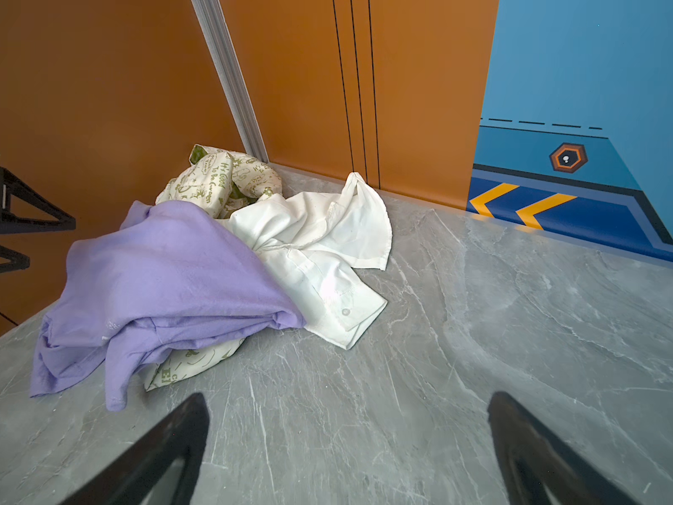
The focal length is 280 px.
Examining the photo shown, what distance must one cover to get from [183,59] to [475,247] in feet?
2.415

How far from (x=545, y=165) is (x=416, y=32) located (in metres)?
0.291

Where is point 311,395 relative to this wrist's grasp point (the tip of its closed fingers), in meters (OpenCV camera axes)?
(-0.032, 0.113, 0.250)

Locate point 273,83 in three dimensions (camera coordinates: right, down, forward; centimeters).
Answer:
(-15.4, -38.8, 69.1)

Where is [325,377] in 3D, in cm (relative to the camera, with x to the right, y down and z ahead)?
(-1.3, 14.6, 35.8)

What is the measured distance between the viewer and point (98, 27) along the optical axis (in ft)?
1.730

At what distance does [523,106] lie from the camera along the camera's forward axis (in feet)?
1.357

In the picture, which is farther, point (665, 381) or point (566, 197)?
point (566, 197)

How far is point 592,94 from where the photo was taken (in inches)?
14.13

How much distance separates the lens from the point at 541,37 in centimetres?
35.7

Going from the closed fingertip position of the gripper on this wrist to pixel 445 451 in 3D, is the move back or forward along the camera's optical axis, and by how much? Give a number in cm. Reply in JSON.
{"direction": "forward", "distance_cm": 18.8}

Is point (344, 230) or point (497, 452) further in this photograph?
point (344, 230)

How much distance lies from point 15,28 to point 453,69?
0.690m

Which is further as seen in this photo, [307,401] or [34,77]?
[34,77]

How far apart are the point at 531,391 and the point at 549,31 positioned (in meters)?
0.420

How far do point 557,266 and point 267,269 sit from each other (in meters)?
0.431

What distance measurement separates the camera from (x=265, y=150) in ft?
2.838

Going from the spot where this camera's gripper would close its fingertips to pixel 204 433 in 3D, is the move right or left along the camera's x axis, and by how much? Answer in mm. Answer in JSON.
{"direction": "left", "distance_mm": 46}

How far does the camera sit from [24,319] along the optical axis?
0.563 m

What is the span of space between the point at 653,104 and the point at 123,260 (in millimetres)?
686

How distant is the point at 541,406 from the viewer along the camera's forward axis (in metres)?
0.294

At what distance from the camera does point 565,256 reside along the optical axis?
425mm

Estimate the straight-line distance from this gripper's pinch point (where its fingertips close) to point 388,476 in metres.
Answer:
0.245

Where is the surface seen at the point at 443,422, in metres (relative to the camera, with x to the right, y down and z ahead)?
(0.114, 0.169, 0.300)

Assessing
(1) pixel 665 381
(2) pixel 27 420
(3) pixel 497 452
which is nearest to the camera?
(3) pixel 497 452

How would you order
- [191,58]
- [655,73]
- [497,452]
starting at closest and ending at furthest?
[497,452] < [655,73] < [191,58]

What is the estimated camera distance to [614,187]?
402 mm
